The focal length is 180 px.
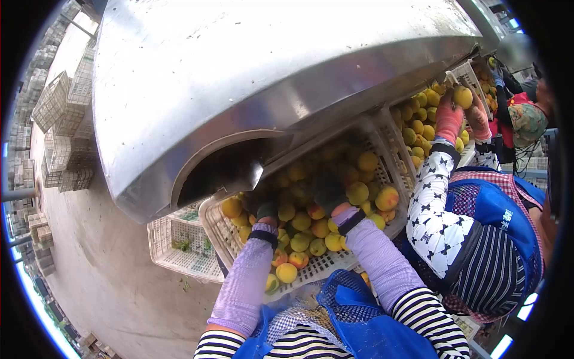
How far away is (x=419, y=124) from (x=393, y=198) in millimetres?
435

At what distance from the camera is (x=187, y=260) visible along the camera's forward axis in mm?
1032

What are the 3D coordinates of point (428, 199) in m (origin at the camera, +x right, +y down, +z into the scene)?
(0.283, 0.042, 0.271)

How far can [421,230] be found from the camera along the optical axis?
25.9 centimetres

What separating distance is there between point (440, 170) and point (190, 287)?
210.3cm

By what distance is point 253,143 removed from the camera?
328mm

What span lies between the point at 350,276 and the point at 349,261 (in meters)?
0.048

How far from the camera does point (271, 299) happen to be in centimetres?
46.7

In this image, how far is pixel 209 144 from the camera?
13.4 centimetres

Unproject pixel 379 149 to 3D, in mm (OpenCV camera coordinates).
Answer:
(277, -81, 467)

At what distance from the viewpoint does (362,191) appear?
474mm

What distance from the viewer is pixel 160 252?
96.2 cm

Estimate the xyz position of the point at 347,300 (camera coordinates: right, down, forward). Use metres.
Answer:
(0.131, 0.248, 0.295)

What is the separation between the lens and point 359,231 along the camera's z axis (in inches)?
13.41

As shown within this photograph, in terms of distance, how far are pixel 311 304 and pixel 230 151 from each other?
347 mm

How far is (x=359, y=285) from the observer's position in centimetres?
38.1

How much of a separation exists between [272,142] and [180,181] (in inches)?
8.53

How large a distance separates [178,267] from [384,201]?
3.800 feet
